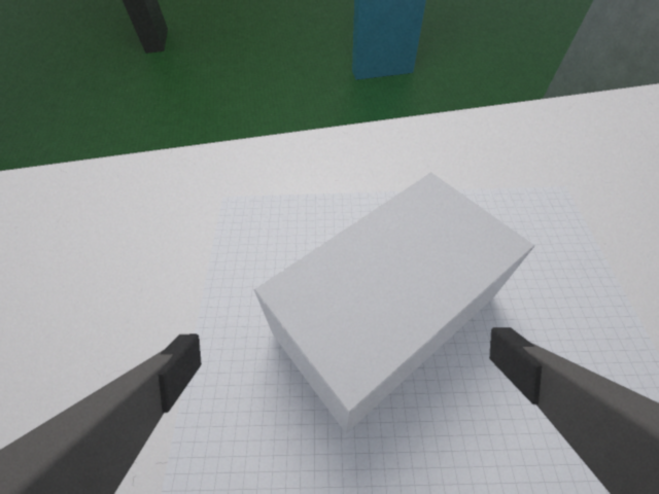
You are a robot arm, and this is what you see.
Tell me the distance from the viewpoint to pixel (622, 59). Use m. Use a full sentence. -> The distance between the lens and pixel (622, 59) is 0.91 metres.
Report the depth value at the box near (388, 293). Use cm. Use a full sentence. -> Seen from the camera, the box near (388, 293) lies at a depth of 22 centimetres.
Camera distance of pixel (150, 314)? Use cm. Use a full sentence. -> Relative to the camera, pixel (150, 314) sits at a depth of 30 centimetres.
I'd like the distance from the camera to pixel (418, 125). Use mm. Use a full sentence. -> From the viewpoint of this photo, pixel (418, 125) is 443 millimetres away.
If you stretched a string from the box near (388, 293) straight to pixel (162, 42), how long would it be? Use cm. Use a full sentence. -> The distance of the box near (388, 293) from pixel (162, 42) is about 262 centimetres.
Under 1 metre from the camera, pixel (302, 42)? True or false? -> false
